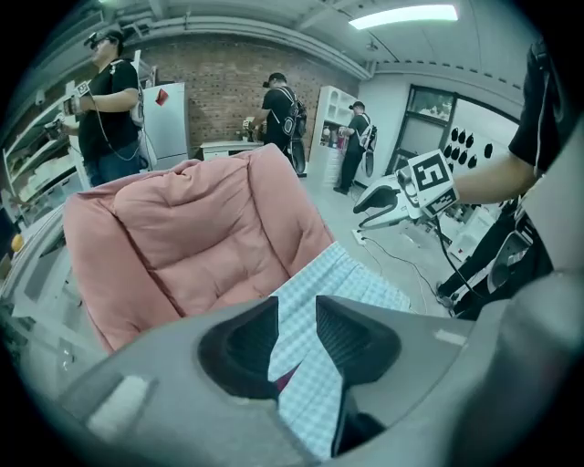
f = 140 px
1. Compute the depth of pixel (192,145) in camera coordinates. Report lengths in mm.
1671 mm.
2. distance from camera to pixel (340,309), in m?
0.081 m.
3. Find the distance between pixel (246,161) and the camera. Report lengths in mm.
403 mm.
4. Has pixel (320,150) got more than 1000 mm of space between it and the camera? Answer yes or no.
Yes.
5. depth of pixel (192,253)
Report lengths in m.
0.312 m.
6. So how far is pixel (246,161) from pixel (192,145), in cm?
219.0 cm.
